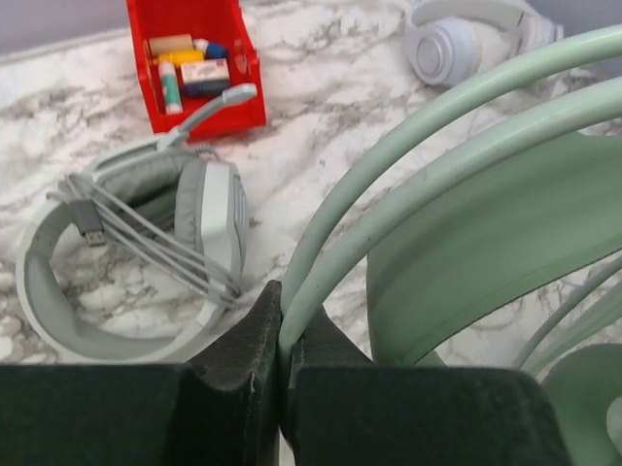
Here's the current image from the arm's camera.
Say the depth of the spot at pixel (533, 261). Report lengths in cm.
Its depth is about 8.5 cm.
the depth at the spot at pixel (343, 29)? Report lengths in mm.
It's about 597 mm away.
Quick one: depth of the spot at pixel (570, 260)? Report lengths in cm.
About 8.2 cm from the camera.
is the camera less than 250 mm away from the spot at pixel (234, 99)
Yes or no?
No.
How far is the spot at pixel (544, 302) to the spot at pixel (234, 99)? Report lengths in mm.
Estimated: 363 mm.
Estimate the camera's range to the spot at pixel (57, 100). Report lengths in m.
Somewhere near 0.491 m.
